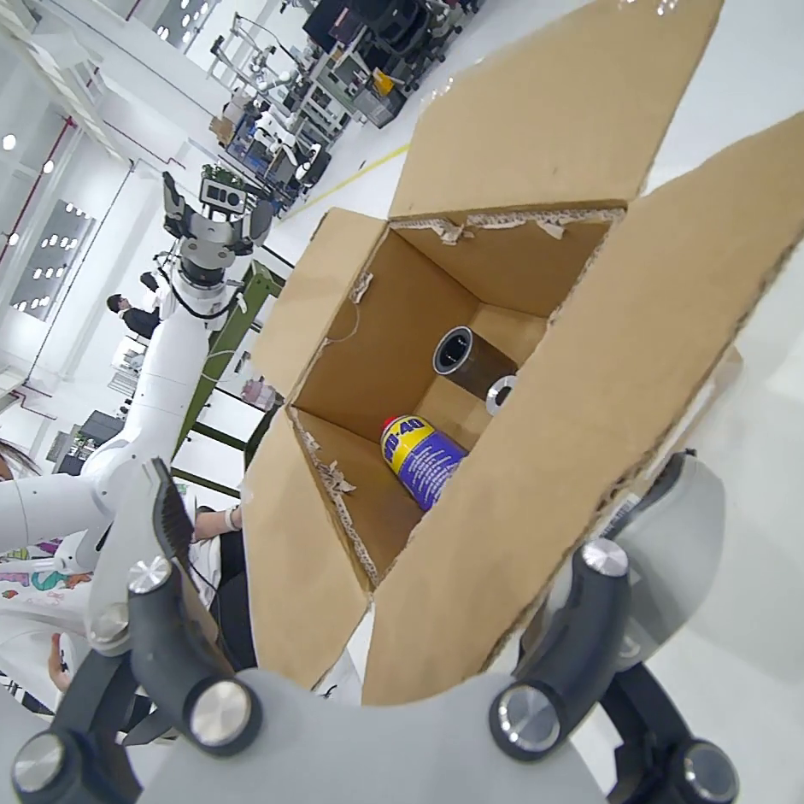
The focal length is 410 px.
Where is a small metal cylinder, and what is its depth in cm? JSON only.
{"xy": [463, 355], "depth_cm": 37.9}
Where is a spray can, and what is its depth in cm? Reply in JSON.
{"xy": [418, 452], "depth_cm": 38.9}
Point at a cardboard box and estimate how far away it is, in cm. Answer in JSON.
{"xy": [536, 261], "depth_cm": 28.8}
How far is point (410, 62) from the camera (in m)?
3.502
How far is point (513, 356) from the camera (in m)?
0.430
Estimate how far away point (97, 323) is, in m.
5.768
